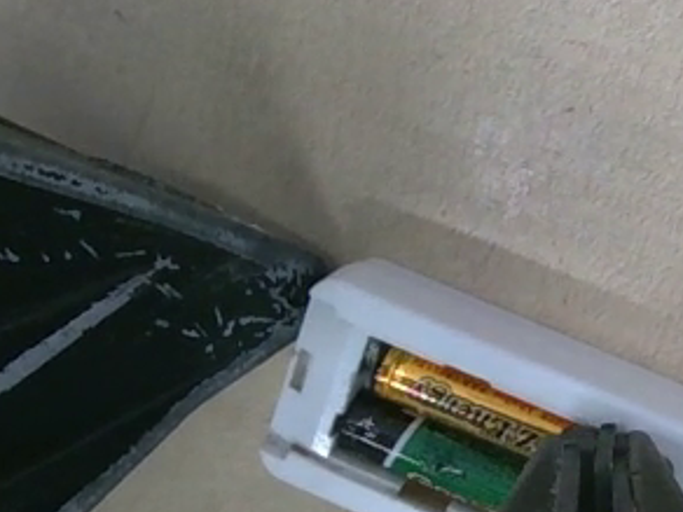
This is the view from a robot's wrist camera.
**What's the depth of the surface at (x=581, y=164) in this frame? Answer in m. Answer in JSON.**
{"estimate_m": 0.153}

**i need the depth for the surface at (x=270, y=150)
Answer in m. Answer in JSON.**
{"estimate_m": 0.176}

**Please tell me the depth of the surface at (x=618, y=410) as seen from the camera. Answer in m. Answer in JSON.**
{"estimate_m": 0.147}

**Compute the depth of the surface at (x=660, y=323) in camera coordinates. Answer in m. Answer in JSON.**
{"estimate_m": 0.156}

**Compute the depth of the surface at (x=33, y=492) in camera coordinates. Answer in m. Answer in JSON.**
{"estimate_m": 0.141}

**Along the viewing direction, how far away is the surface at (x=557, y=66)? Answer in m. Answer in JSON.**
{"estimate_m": 0.149}

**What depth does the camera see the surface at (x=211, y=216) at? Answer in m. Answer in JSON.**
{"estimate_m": 0.152}

